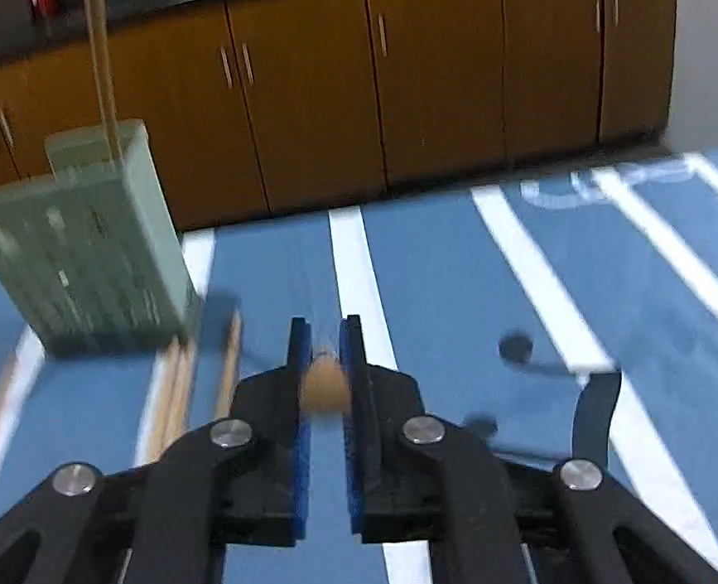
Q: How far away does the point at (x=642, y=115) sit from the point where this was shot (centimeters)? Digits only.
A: 162
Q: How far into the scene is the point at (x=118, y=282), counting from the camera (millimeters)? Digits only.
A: 298
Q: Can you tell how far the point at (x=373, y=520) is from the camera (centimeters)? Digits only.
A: 7
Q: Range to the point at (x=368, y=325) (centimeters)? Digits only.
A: 34
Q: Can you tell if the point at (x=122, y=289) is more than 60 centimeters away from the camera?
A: nope
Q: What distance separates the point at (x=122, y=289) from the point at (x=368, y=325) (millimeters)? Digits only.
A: 163
